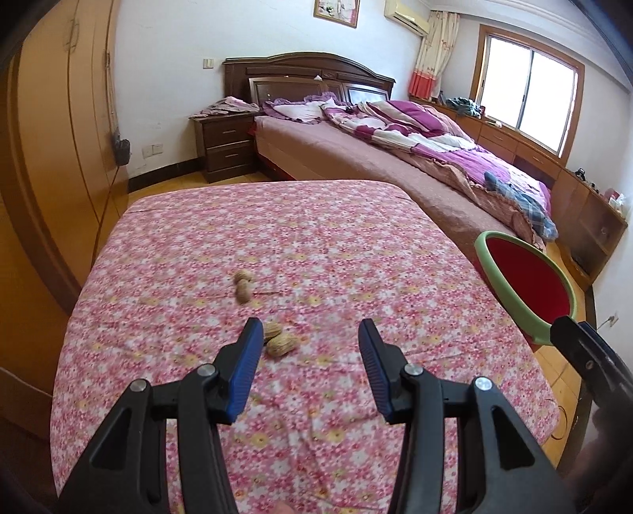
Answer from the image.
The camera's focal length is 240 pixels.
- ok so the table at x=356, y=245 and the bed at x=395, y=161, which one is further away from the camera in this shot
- The bed
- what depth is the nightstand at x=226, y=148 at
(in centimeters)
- 158.5 cm
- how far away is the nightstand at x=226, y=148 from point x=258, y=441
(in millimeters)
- 1843 mm
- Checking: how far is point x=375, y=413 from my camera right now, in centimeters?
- 16.7 cm
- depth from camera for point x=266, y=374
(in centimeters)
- 18.7 cm
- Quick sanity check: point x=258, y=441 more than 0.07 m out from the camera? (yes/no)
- Yes
